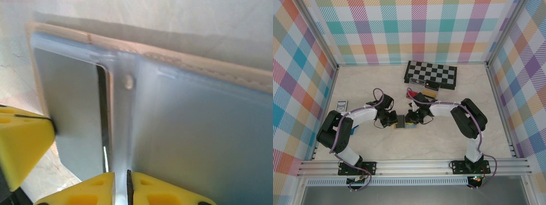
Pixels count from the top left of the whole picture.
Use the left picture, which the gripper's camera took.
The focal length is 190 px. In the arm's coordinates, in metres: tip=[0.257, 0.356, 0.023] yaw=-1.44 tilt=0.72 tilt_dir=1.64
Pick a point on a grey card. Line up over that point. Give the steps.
Grey card: at (69, 98)
Going straight down, the gripper lands at: (133, 172)
Error right in the image ≈ -0.047 m
Error up in the image ≈ 0.029 m
Image right, in the arm's axes = (cos(yaw), sin(yaw)) = (cos(-1.44), sin(-1.44)) = (0.130, -0.991)
Image up, in the arm's axes = (-sin(yaw), cos(yaw)) = (0.991, 0.130)
Move = error right * image right + error up * image up = -0.047 * (0.130, -0.991) + 0.029 * (0.991, 0.130) = (0.023, 0.050) m
New position = tip + move = (0.257, 0.356) + (0.023, 0.050) = (0.280, 0.406) m
Distance to move = sqrt(0.023^2 + 0.050^2) = 0.055 m
Already lined up (within 0.02 m)? 0.055 >= 0.02, so no
